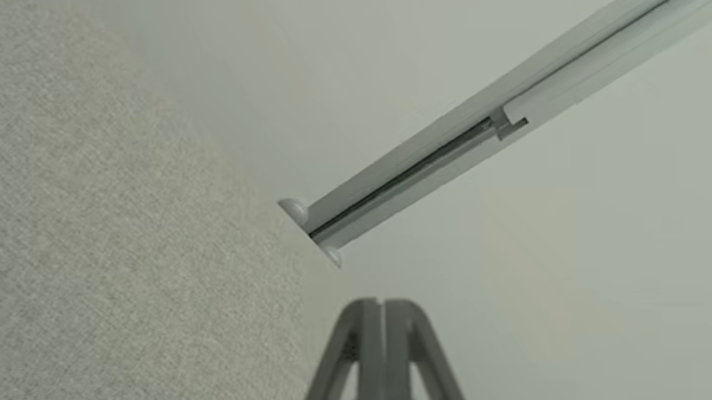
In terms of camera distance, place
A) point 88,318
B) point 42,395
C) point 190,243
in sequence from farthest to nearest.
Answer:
point 190,243 > point 88,318 > point 42,395

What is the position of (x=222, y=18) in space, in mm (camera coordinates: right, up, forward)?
(-131, 179, 715)

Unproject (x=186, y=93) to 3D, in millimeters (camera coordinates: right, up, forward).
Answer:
(-177, 111, 756)

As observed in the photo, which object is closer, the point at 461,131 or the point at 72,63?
the point at 72,63

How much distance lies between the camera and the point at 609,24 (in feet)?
2.266

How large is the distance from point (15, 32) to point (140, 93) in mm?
76

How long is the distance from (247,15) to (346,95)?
126 mm

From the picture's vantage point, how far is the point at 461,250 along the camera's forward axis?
80.9cm

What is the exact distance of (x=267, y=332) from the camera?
0.333 meters

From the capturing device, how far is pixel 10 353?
0.210 metres

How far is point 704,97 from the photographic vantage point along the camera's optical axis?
70.6 centimetres

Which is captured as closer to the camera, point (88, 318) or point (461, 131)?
point (88, 318)

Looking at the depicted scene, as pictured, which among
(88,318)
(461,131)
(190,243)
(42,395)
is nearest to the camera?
(42,395)

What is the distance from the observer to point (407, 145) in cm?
76.8

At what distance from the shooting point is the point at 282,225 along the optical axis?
440 mm

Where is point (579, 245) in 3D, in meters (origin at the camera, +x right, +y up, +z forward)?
(0.266, -0.054, 0.794)

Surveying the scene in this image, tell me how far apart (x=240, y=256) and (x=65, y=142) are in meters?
0.103

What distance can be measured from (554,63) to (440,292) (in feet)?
0.989

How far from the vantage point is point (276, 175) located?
2.609ft

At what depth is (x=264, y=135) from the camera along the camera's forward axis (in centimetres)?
77.4

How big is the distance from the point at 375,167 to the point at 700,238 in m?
0.391

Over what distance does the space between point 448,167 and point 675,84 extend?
250mm

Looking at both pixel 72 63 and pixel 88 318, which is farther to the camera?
pixel 72 63
